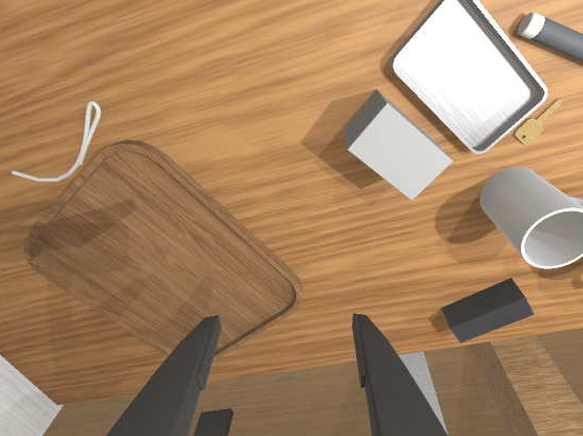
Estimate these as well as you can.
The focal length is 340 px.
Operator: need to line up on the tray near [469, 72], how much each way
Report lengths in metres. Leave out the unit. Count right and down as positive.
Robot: 0.167, -0.062
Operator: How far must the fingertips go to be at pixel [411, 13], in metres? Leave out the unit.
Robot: 0.307
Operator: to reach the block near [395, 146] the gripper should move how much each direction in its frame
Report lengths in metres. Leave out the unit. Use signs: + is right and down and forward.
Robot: 0.087, -0.009, 0.195
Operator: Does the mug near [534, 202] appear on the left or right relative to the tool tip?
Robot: right
